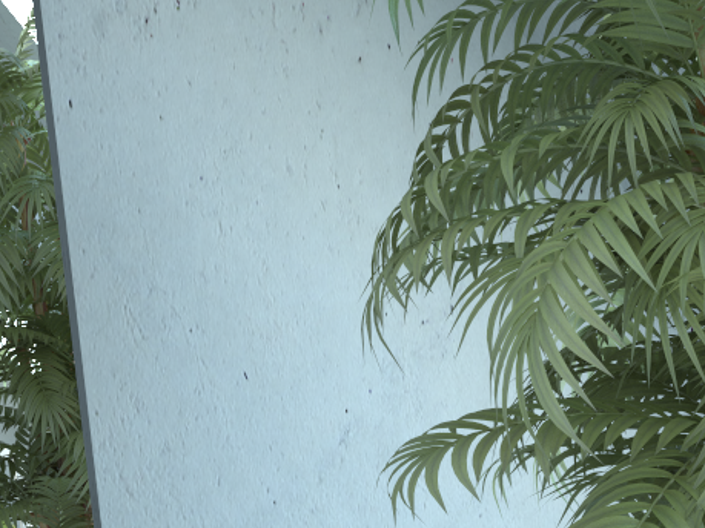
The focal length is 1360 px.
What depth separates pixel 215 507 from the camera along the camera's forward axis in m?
2.26

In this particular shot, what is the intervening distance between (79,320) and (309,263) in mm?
441

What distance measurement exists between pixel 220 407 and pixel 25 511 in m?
0.37

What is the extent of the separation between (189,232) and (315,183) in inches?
10.5

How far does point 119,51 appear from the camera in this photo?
2246 mm

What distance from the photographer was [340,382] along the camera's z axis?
2421 mm

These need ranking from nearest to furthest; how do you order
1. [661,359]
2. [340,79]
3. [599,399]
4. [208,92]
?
[599,399]
[661,359]
[208,92]
[340,79]

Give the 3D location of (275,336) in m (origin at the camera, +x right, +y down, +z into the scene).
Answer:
(-0.13, 0.13, 2.36)

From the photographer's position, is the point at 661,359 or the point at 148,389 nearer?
the point at 661,359

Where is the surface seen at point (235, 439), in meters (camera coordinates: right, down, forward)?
(-0.20, 0.30, 2.29)

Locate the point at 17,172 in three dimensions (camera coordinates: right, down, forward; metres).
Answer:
(-0.52, -0.14, 2.15)

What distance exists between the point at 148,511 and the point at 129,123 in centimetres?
63

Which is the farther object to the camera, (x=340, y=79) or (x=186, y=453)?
(x=340, y=79)

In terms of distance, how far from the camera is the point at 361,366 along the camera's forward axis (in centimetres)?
245

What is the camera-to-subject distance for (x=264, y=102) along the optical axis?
239 centimetres

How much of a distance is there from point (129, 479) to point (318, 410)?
37 cm

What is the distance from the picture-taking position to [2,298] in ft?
6.94

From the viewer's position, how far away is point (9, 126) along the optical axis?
7.06ft

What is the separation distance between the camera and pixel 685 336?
1284 millimetres

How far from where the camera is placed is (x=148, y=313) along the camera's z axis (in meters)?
2.23

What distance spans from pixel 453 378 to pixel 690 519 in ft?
4.51

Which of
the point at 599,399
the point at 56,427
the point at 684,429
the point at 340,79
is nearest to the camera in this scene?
the point at 684,429

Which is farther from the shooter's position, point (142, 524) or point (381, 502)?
point (381, 502)
